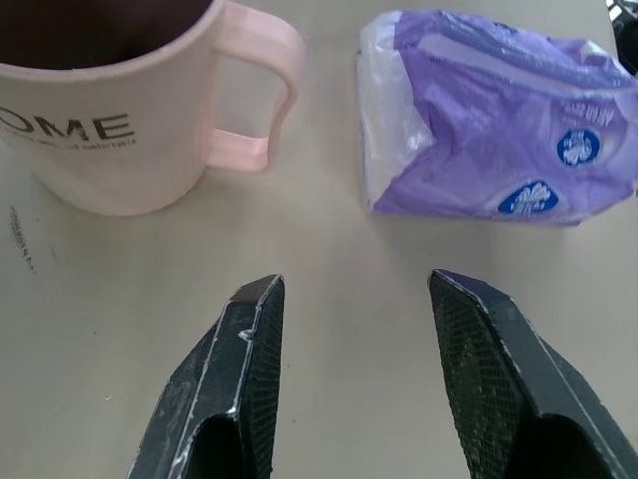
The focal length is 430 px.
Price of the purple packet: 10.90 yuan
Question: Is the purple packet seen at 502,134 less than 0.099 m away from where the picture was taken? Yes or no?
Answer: no

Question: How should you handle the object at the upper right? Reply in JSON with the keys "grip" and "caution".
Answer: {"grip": "close your jaws gently around its sides", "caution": "avoid squeezing hard, as the soft plastic wrapping could tear"}

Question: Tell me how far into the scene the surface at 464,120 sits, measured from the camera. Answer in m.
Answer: 0.166 m

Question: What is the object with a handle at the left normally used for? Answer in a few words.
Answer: Holding drinks

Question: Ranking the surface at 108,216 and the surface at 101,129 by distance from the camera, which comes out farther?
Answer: the surface at 108,216

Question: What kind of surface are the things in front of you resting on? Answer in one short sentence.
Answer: They are resting on a plain, light grey surface with a few small marks.

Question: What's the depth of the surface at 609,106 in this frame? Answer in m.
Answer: 0.180 m

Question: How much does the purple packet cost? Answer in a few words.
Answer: 10.90 yuan

